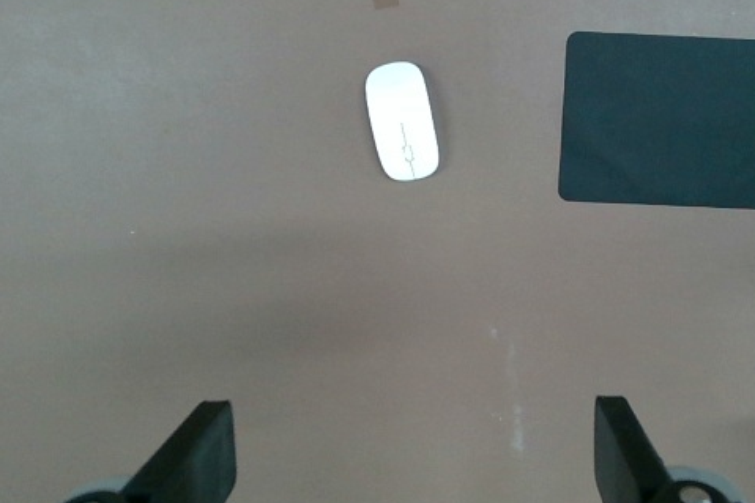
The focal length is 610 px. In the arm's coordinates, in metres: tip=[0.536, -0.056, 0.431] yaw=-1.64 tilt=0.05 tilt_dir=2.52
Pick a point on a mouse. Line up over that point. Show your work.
Mouse: pixel (399, 112)
Spot straight below the gripper: (458, 182)
Offset right in the picture ≈ -0.053 m
Offset up in the picture ≈ 0.070 m
Picture right, in the arm's axes = (cos(yaw), sin(yaw)) = (cos(-1.64), sin(-1.64)) = (-0.069, -0.998)
Picture up, in the arm's axes = (-sin(yaw), cos(yaw)) = (0.998, -0.069)
Move = offset right × picture right + offset up × picture up = -0.053 × (-0.069, -0.998) + 0.070 × (0.998, -0.069) = (0.074, 0.048) m
Goal = tip + move = (0.536, -0.056) + (0.074, 0.048) = (0.610, -0.008) m
Distance to move = √(0.074² + 0.048²) = 0.088 m
Lined up to begin with (within 0.02 m)? 0.088 ≥ 0.02, so no
